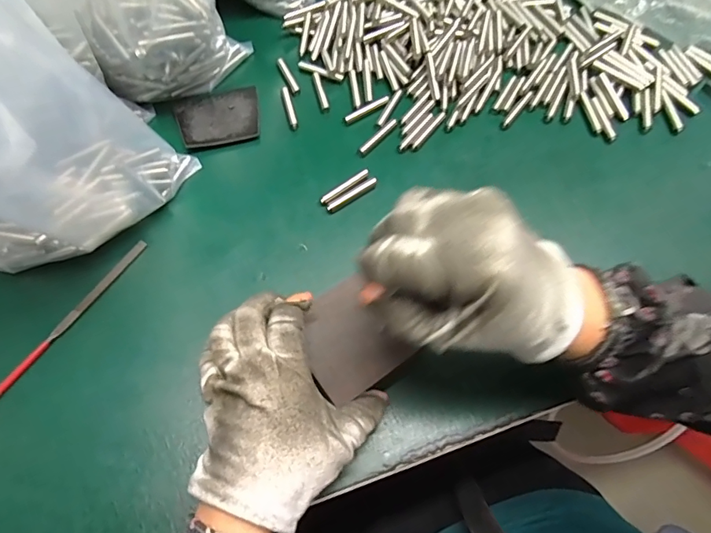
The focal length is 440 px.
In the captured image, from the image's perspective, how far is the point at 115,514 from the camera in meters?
0.256

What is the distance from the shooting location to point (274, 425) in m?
0.235

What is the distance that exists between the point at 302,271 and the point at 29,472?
0.728 feet

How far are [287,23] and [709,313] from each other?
16.66 inches

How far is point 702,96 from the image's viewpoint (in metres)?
0.446

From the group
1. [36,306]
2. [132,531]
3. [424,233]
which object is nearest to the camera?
[424,233]

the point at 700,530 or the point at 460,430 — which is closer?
the point at 460,430

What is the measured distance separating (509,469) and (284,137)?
1.390ft

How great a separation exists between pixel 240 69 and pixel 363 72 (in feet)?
0.405

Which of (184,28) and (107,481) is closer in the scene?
(107,481)

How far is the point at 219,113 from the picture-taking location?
0.406m

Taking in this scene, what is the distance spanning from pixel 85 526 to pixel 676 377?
1.102 ft

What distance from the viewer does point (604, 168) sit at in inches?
15.94

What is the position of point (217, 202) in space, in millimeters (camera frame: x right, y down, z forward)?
(-118, -55, 367)

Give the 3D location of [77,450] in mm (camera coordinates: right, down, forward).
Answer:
(-180, 119, 270)

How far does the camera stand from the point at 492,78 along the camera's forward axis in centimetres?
43.7

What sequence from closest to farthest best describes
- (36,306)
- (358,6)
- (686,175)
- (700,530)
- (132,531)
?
(132,531), (36,306), (686,175), (358,6), (700,530)

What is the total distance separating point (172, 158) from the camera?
1.160ft

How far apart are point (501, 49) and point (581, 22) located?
0.323ft

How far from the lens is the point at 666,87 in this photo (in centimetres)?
44.2

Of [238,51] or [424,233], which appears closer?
[424,233]

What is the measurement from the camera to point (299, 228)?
354 mm

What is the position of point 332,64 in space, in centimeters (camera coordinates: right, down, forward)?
(-2.3, -19.9, 43.6)
